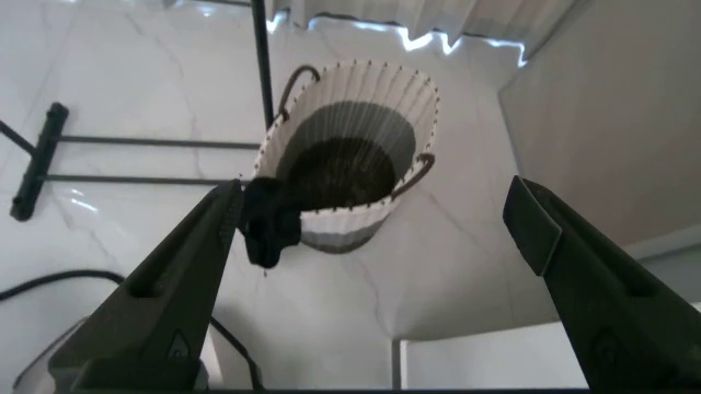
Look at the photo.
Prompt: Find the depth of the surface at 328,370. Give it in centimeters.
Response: Depth: 98.1 cm.

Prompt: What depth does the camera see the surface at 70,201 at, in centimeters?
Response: I'd say 105.9 cm.

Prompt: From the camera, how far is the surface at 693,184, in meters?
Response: It's 0.808 m away.

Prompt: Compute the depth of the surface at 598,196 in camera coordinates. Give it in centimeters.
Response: 103.6 cm or so.

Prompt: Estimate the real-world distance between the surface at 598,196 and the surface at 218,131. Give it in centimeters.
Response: Approximately 122.9 cm.

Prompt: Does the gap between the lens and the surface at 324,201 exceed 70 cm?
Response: yes

